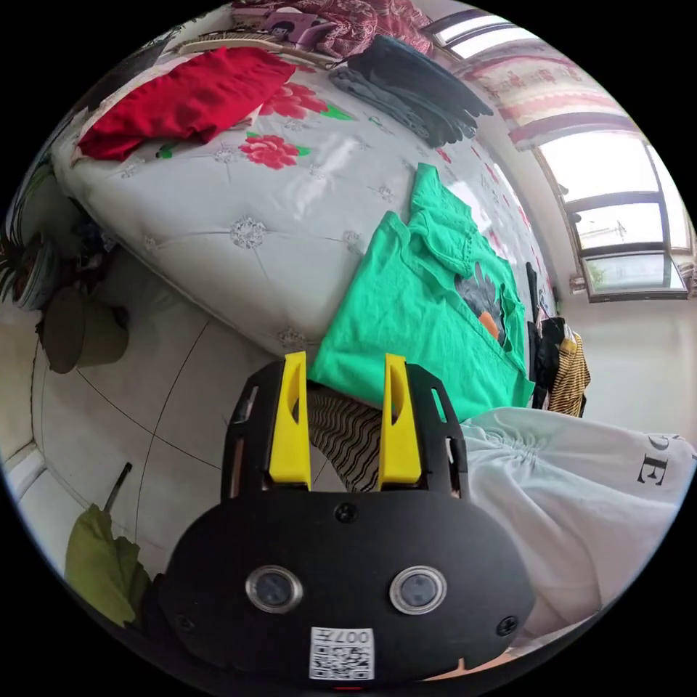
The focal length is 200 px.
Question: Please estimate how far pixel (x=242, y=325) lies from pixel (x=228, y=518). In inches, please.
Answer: approx. 8.4 inches

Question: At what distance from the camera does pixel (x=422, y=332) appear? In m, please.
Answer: approx. 0.255 meters

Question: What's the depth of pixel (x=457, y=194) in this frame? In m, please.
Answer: approx. 0.392 meters

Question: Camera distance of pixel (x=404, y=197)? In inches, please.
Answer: approx. 11.0 inches

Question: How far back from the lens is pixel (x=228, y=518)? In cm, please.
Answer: approx. 4.1 centimeters

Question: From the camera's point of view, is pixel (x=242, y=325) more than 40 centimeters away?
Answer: no

